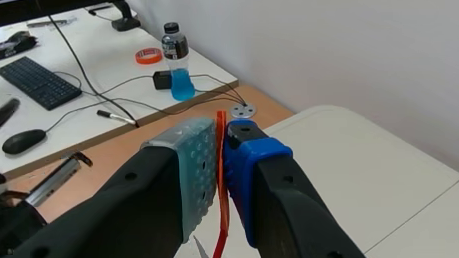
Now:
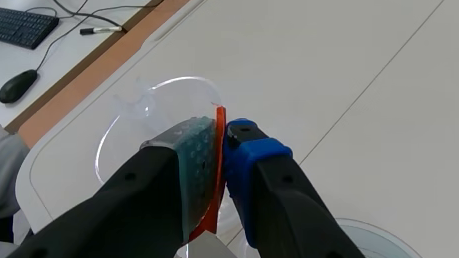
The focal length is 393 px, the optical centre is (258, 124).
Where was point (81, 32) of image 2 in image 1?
[98, 112]
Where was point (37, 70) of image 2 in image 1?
[46, 132]
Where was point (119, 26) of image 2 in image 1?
[133, 120]
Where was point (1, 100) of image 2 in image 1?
[3, 149]
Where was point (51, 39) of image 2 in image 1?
[68, 108]
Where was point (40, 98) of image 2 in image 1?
[40, 160]
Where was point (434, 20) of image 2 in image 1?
[387, 241]
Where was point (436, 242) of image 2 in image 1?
out of view
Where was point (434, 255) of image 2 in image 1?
out of view
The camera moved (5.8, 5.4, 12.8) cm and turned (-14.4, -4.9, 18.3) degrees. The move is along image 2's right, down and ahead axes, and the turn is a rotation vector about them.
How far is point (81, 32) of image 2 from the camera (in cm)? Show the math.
Same point in image 1: (98, 112)
Lens distortion: small
Corrected for the turn = (98, 112) rotated by (14.4, 4.9, -18.3) degrees = (121, 60)
Parallax in x = 121 − 81 = 40 px
Pixels from centre = 121 − 258 = -137 px
Depth = (focal length × move right − pixels from centre × move ahead) / parallax = (393 × 5.8 − (-137) × 12.8) / 40 = (2279.4 − (-1753.6)) / 40 = 4033 / 40 = 100.8 cm
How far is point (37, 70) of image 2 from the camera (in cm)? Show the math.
Same point in image 1: (46, 132)
Lens distortion: small
Corrected for the turn = (46, 132) rotated by (14.4, 4.9, -18.3) degrees = (83, 95)
Parallax in x = 83 − 37 = 46 px
Pixels from centre = 83 − 258 = -175 px
Depth = (focal length × move right − pixels from centre × move ahead) / parallax = (393 × 5.8 − (-175) × 12.8) / 46 = (2279.4 − (-2240)) / 46 = 4519.4 / 46 = 98.2 cm
